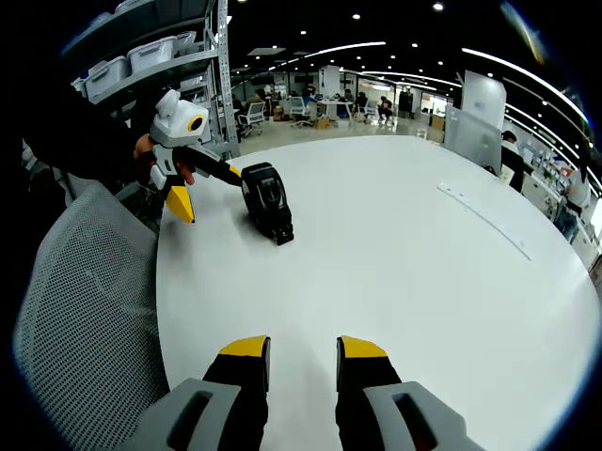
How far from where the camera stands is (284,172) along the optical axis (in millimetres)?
415

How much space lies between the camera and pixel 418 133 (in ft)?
12.38

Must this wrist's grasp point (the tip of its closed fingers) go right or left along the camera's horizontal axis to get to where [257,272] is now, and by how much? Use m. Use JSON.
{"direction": "left", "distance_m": 0.057}

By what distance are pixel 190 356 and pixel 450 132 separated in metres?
1.29

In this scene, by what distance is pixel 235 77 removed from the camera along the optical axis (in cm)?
409.9

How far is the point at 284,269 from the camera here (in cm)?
22.5

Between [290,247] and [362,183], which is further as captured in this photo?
[362,183]

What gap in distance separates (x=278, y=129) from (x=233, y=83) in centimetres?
256.7

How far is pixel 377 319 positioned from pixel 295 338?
8.0 cm

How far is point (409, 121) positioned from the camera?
14.674ft

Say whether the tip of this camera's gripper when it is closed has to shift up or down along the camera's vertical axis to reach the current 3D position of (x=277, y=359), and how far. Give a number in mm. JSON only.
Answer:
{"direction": "down", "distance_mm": 43}

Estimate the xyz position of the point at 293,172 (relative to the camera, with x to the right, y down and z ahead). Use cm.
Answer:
(-2.1, -14.4, 41.4)

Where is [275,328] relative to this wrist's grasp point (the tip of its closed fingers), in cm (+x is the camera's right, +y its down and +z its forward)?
(-3.1, 2.2, 4.7)

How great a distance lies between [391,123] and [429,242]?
5.61 m

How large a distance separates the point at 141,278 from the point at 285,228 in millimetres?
226

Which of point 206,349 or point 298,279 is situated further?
point 298,279

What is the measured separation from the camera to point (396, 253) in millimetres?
236

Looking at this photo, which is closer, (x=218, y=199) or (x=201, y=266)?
(x=201, y=266)

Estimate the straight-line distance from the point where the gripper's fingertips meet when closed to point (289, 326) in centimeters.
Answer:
5.5

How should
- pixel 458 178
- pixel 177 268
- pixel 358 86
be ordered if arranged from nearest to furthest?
1. pixel 177 268
2. pixel 458 178
3. pixel 358 86

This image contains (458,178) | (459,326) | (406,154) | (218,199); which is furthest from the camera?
(406,154)

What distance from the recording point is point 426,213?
30.0 centimetres

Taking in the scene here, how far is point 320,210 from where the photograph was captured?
0.31 metres

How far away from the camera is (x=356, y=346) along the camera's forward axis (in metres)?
0.09

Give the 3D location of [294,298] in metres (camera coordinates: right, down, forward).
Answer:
(-0.009, 0.061, 0.197)

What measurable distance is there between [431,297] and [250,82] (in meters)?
6.50

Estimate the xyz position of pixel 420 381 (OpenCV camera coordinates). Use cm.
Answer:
(10.4, 12.8, 12.0)
